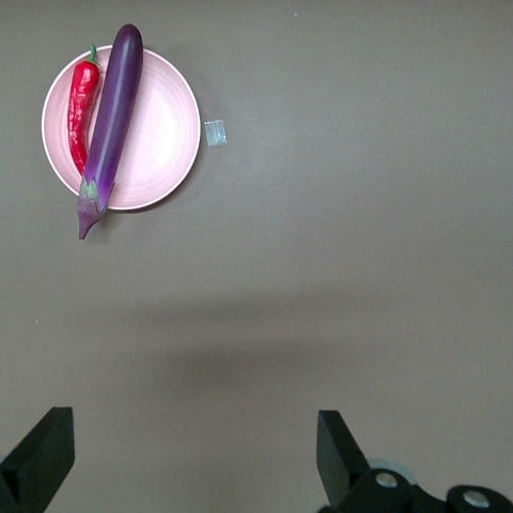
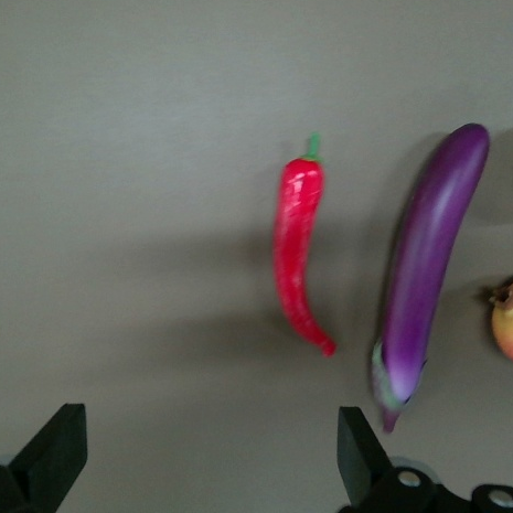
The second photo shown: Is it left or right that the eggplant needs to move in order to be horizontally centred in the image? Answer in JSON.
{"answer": "left"}
